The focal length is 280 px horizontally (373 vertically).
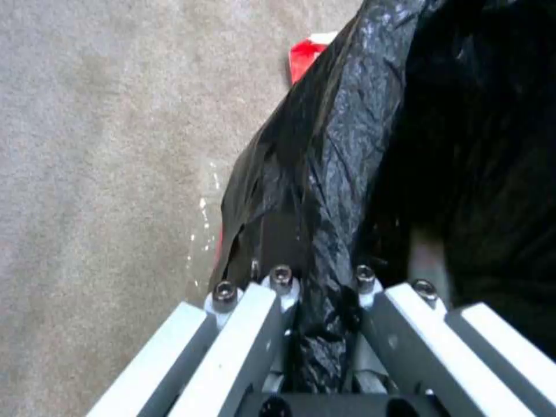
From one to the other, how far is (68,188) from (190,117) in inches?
7.26

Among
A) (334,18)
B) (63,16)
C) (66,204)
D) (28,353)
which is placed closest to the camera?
(28,353)

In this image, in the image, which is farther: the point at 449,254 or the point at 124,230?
the point at 124,230

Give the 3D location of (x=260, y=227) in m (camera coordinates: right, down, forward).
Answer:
(-0.008, 0.006, 0.119)

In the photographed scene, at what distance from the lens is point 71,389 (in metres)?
0.282

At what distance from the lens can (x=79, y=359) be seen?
0.292 metres

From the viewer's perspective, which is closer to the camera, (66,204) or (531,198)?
(531,198)

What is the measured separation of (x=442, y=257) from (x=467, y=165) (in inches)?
2.41

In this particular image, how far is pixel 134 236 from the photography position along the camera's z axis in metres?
0.355

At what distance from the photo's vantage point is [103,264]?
13.00 inches

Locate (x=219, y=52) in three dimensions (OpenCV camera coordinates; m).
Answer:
(-0.111, -0.219, 0.529)

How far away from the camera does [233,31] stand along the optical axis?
22.33 inches

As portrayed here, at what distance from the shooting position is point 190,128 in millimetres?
445

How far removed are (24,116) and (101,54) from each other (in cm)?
12.4

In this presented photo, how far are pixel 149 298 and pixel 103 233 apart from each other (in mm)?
82

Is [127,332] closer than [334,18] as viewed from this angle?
Yes

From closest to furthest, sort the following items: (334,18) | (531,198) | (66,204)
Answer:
(531,198) → (66,204) → (334,18)

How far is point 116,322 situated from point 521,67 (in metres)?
0.391

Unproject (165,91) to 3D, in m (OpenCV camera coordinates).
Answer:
(-0.179, -0.139, 0.449)

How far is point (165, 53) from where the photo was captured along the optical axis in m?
0.473

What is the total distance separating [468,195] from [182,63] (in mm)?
446

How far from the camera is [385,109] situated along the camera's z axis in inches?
4.24

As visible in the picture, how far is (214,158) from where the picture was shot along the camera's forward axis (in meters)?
0.446
